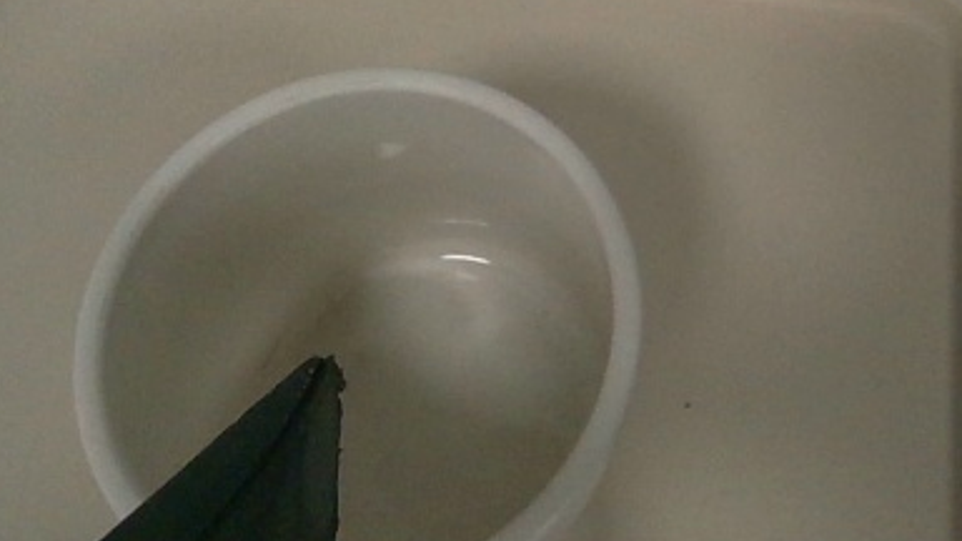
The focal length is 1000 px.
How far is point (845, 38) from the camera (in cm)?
29.4
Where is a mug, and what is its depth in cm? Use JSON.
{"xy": [407, 284], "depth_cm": 25.6}
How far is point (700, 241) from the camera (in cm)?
26.5
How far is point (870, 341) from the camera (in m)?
0.26
